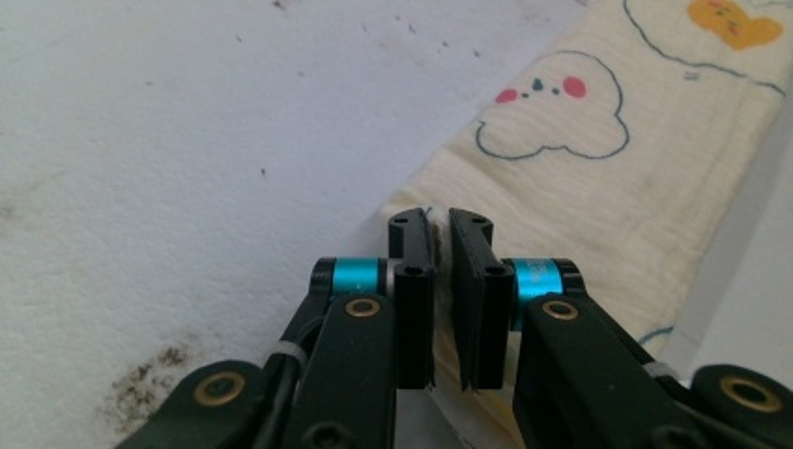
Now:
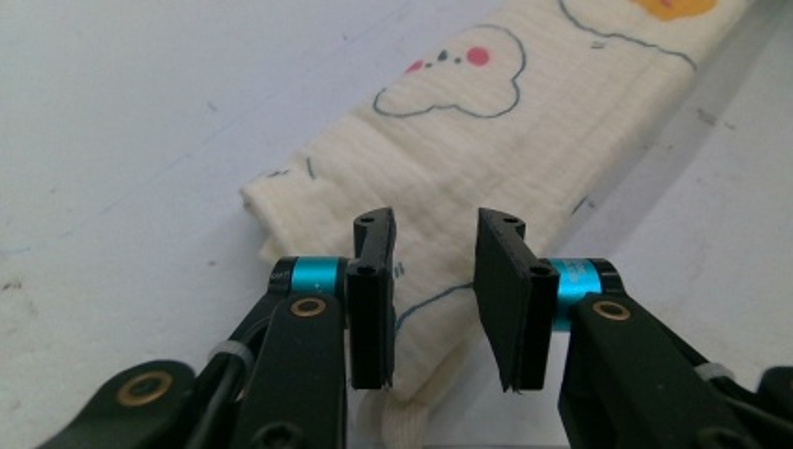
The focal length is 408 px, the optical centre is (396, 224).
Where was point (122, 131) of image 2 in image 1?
out of view
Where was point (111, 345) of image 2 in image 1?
[57, 135]
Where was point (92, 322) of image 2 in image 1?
[40, 119]
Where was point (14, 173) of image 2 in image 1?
out of view
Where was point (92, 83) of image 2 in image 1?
out of view
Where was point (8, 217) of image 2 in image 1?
out of view
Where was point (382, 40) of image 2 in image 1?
out of view
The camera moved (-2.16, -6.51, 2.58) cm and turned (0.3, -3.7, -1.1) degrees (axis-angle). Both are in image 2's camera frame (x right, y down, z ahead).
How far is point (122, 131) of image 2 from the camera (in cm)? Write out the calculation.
Match in image 1: out of view, so can't triangulate
Depth by eye ≈ 14.9 cm
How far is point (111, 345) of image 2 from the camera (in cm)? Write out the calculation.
Match in image 1: (57, 135)
Lens distortion: small
Without the rotation = (57, 135) rotated by (-0.3, 3.7, 1.1) degrees = (101, 136)
Parallax in y = 136 − 345 = -209 px
Pixels from centre = 136 − 224 = -88 px
Depth = (focal length × move down − pixels from centre × move ahead) / parallax = (408 × (-6.51) − (-88) × 2.58) / (-209) = (-2656.08 − (-227.04)) / (-209) = -2429.04 / (-209) = 11.6 cm
